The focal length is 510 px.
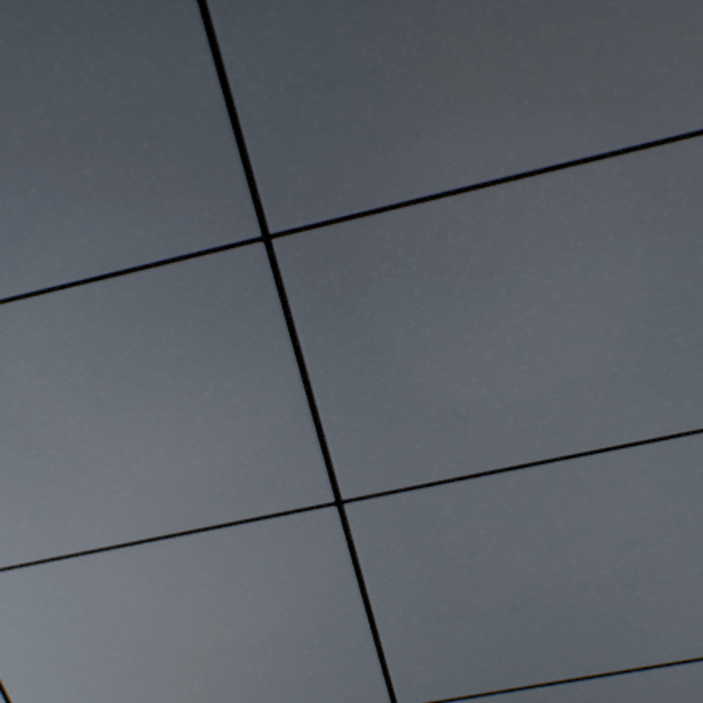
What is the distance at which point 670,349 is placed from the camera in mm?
844

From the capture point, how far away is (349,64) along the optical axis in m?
0.85

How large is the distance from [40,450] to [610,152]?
1.12 metres

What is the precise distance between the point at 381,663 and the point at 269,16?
3.81 feet

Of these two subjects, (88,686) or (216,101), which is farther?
(88,686)

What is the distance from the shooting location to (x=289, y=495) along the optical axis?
96 cm

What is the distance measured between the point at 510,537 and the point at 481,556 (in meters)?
0.07

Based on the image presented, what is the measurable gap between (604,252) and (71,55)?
0.89 m

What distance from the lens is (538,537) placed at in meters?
0.91

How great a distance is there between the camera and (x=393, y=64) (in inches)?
33.1

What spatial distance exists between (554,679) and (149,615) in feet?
2.77

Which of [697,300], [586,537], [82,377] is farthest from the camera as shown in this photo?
[82,377]

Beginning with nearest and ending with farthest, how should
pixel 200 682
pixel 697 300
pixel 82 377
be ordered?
pixel 697 300 < pixel 82 377 < pixel 200 682

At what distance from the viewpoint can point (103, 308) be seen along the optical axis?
0.94 metres

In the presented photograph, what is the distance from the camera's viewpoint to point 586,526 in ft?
2.96

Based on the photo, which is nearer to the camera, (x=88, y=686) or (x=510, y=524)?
(x=510, y=524)

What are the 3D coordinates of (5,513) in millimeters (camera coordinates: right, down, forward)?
(-664, 320, 1024)

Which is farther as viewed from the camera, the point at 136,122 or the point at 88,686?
the point at 88,686

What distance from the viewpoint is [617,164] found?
82cm

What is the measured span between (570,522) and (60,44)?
116 centimetres

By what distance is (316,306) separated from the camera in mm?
903

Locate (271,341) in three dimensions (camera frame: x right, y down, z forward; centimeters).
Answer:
(-14, -1, 92)

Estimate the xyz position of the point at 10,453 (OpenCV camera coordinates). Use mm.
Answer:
(-633, 199, 1004)
